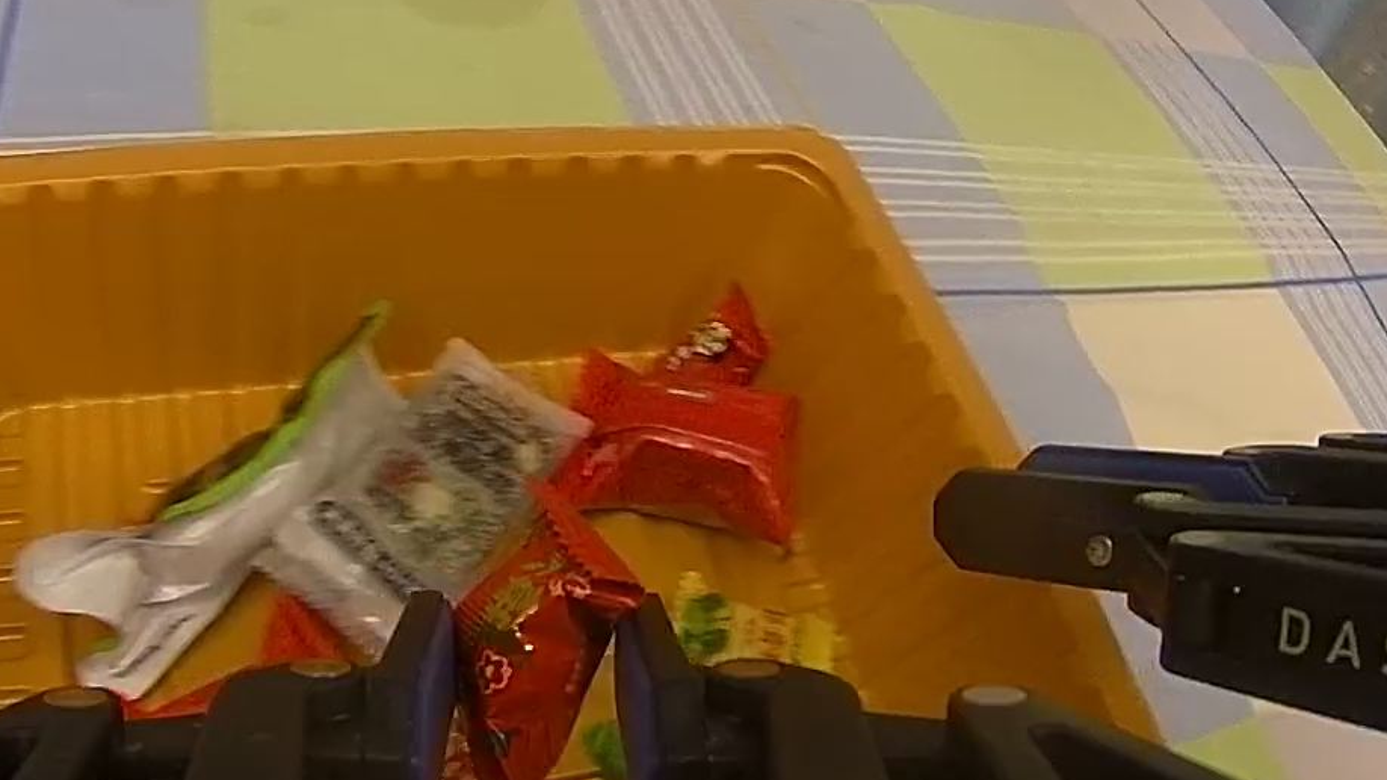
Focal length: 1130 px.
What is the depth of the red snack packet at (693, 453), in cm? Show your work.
True size ≈ 5.3 cm
Edge pixels: (592, 431), (792, 475)
Apparent size = √((792 − 592)² + (475 − 431)²) = 205 px
Distance from the camera = focal length × true size ÷ apparent size = 1130 × 5.3 ÷ 205 = 29.2 cm
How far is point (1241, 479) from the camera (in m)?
0.181
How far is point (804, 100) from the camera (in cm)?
43.7
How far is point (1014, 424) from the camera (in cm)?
35.3
